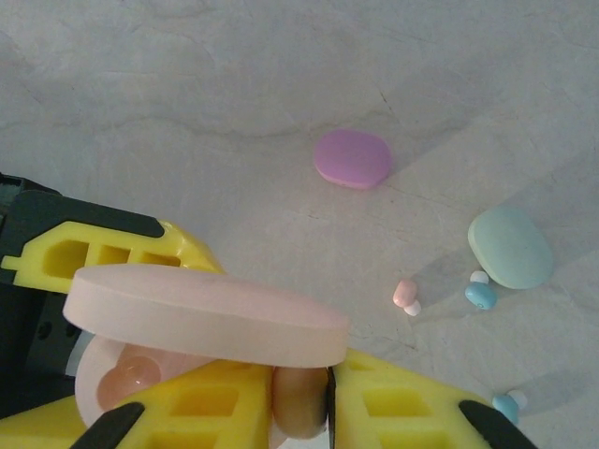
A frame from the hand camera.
[request] From the camera's point of view, is the pink earbud at x=298, y=404 more than 3.3 cm away? (yes/no)
[reply] yes
[request] Is the separation between the table at x=187, y=94 and the camera under 20 cm? (yes/no)
[reply] no
[request] Which is the far one, point x=205, y=273 or point x=381, y=222?
[reply] I'd go with point x=381, y=222.
[request] Compute the depth of point x=105, y=306 in camera coordinates.
[reply] It's roughly 6.3 cm from the lens.
[request] Looking at this photo, is point x=175, y=299 or point x=550, y=409 farther from where the picture was taken?
[reply] Point x=550, y=409, I'd say.
[request] I'd like the distance from the camera to point x=410, y=319.
[reply] Its depth is about 27.9 cm.
[request] How much distance separates the camera from point x=448, y=284?
[reply] Close to 27.6 cm.
[request] Compute the norm of the vector from the table at x=187, y=94 to point x=381, y=222.
[reply] That's roughly 21.5 cm.
